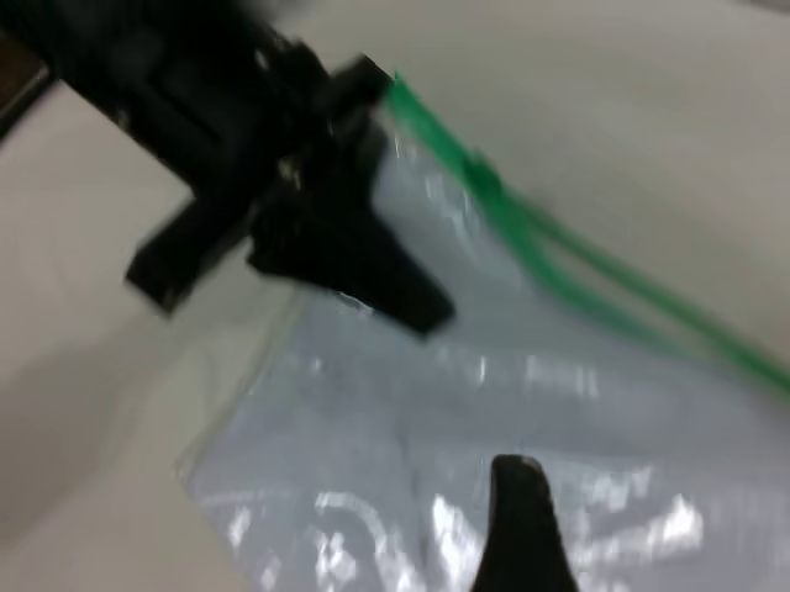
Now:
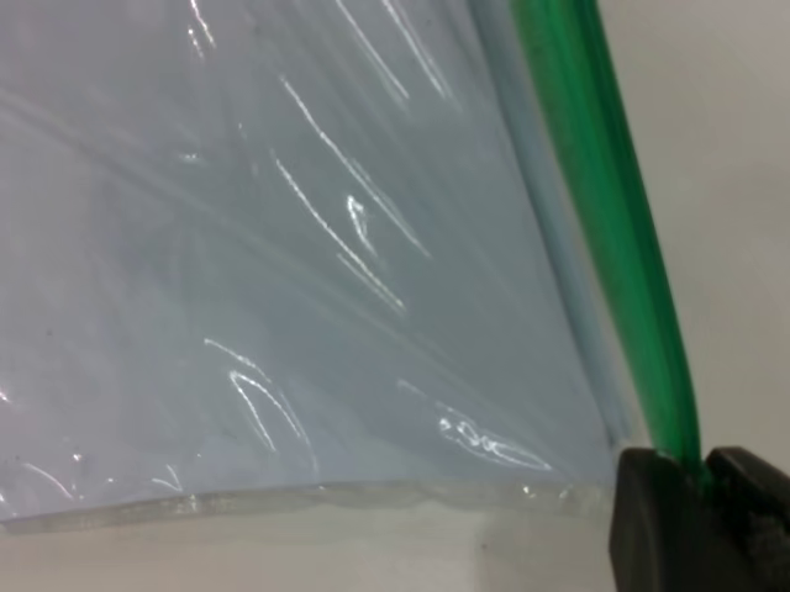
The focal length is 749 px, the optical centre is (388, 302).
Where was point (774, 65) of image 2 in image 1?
out of view
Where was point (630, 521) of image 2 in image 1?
on the gripper
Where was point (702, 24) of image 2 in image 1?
[789, 236]
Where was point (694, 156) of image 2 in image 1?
out of view
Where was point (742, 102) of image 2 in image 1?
out of view
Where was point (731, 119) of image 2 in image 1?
out of view
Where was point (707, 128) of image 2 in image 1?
out of view
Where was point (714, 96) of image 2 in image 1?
out of view
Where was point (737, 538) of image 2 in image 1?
on the gripper
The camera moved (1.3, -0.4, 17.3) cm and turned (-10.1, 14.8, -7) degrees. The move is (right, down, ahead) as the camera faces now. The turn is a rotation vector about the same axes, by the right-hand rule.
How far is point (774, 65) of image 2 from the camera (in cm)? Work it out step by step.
Same point in image 1: out of view, so can't triangulate
Depth by eye ≈ 19.1 cm
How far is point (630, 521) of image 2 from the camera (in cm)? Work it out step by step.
Same point in image 1: it moves with the camera, so can't triangulate
Depth by eye ≈ 11.3 cm
